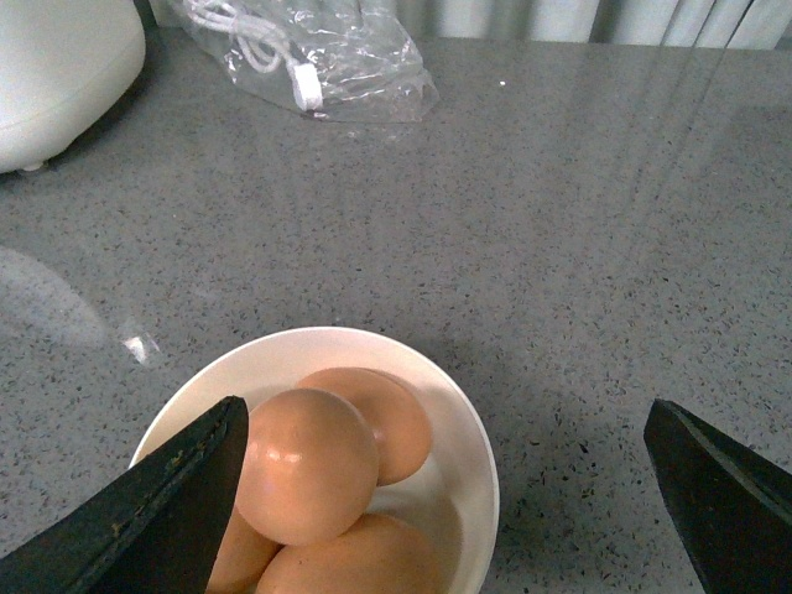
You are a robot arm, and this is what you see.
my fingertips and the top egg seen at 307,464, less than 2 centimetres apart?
no
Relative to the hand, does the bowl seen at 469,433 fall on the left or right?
Going by the photo, right.
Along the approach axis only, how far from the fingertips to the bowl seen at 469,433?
Around 4.7 centimetres forward.
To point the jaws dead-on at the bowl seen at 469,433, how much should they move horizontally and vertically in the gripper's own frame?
In the tool frame, pointing the fingers straight at the bowl seen at 469,433 calls for a shift of 1.7 centimetres right and 5.2 centimetres down.
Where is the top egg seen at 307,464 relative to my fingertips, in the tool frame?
You'd move 3.1 centimetres left, 2.9 centimetres down and 1.2 centimetres forward.
